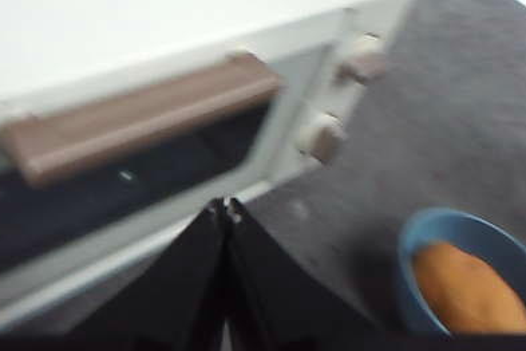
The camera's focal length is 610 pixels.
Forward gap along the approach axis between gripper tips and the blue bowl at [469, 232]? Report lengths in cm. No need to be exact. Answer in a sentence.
Depth-wise, along the approach, the blue bowl at [469, 232] lies in front of the fingers by 30 cm.

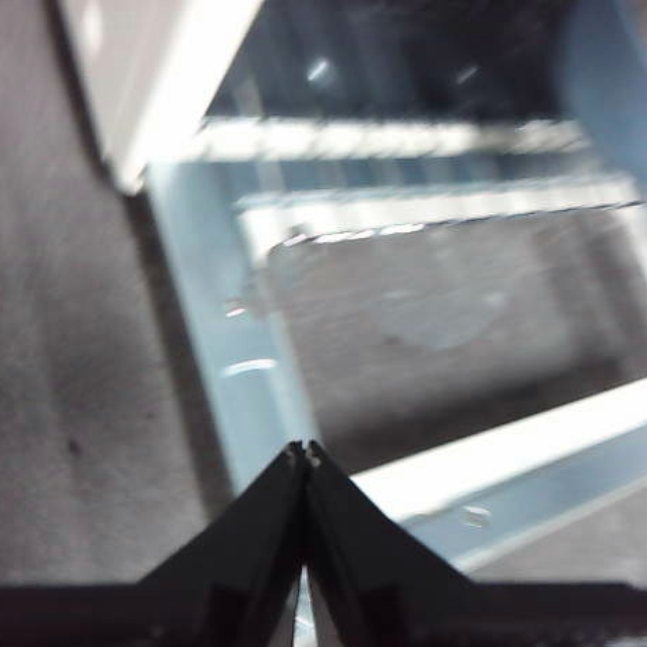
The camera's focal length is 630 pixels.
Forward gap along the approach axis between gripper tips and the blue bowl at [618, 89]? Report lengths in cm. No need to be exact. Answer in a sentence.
Depth-wise, along the approach, the blue bowl at [618, 89] lies in front of the fingers by 14 cm.

